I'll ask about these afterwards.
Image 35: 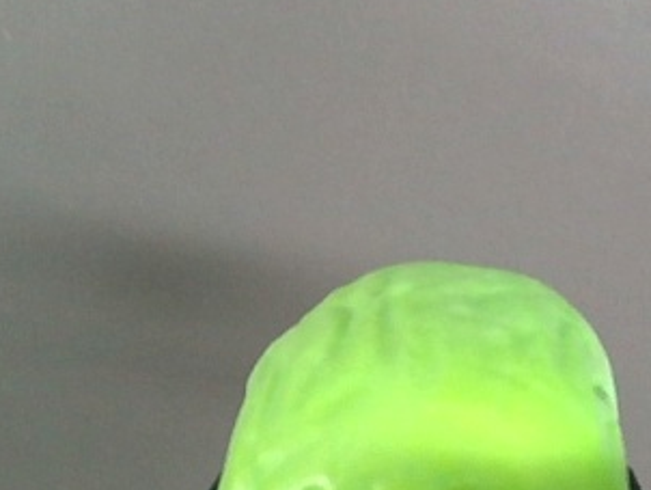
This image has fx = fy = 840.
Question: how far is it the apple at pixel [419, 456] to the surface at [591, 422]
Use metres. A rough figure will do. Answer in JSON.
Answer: {"estimate_m": 0.03}

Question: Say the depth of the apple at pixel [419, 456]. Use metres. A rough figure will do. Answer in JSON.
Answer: {"estimate_m": 0.11}

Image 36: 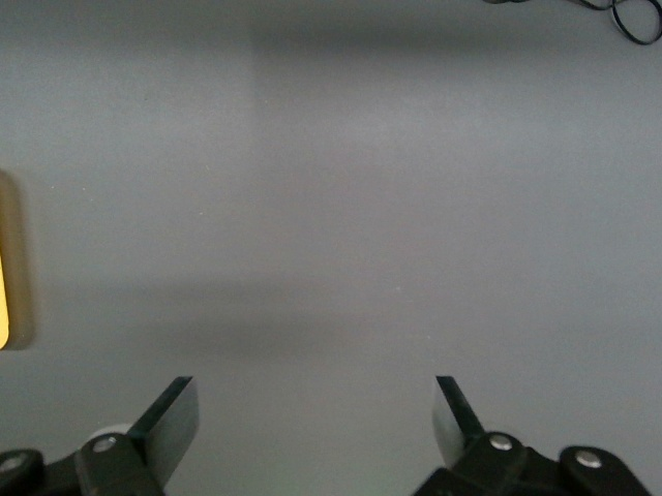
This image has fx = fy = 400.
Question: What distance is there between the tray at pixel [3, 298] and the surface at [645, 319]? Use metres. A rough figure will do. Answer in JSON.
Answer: {"estimate_m": 0.92}

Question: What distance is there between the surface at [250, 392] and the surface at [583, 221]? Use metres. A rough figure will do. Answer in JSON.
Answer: {"estimate_m": 0.53}

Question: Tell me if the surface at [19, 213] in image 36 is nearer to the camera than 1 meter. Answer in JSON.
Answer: {"estimate": true}

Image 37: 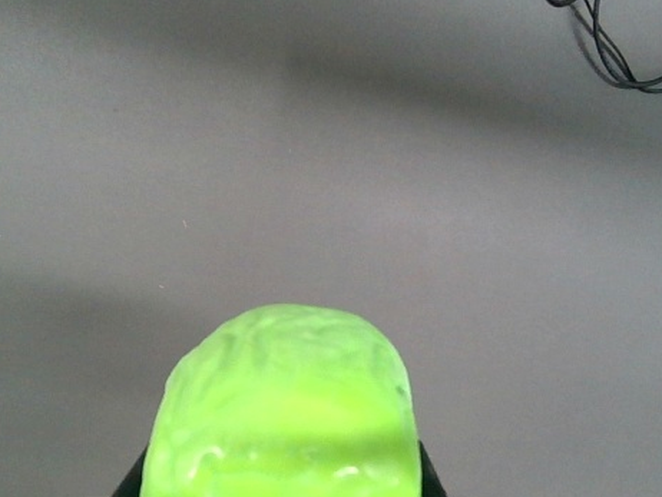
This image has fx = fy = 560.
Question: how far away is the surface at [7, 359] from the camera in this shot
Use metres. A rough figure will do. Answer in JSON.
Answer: {"estimate_m": 0.51}

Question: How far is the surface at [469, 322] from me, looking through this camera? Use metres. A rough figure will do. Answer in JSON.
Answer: {"estimate_m": 0.55}

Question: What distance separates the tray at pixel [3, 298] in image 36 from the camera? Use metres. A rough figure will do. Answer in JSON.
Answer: {"estimate_m": 0.56}

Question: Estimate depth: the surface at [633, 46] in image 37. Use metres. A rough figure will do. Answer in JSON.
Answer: {"estimate_m": 0.54}

